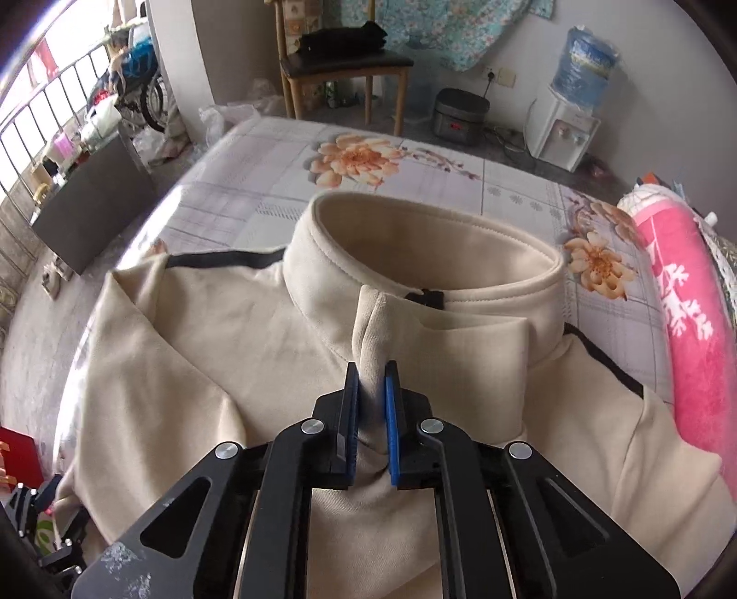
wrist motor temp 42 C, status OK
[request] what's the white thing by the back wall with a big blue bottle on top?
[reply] It's a water dispenser.
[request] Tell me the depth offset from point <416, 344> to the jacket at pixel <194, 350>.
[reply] by 1.6 inches
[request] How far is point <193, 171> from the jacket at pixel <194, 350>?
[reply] 9.1 inches or so.
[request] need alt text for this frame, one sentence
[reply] A two-jaw gripper holds a fold of beige fabric on a garment spread over a flower-patterned surface.
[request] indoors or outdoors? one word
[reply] Indoors
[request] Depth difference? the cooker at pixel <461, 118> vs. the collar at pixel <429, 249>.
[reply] I'd say 29.4 inches.
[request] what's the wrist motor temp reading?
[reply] 42 C
